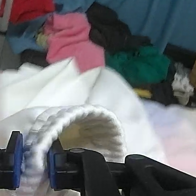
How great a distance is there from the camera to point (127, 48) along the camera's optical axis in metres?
1.410

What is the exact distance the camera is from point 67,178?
0.102m

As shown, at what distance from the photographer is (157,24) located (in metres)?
1.759

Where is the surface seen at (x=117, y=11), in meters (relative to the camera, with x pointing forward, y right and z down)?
(1.681, 0.141, -0.546)

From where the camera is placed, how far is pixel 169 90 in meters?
1.336

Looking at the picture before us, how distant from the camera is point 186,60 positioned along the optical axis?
1854mm

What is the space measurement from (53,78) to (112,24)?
1111mm

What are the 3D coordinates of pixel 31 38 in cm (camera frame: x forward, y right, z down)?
(142.0, -35.8, -32.4)

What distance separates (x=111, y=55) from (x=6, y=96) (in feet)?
3.306

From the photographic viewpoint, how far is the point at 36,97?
44.6 centimetres

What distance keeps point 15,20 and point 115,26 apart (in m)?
0.559

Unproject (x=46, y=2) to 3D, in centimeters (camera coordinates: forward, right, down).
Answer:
(126.7, -24.2, -47.2)

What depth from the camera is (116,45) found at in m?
1.407

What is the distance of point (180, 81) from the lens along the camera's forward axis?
1.531 metres

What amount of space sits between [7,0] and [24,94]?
94.2 centimetres

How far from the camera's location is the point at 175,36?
182.0cm
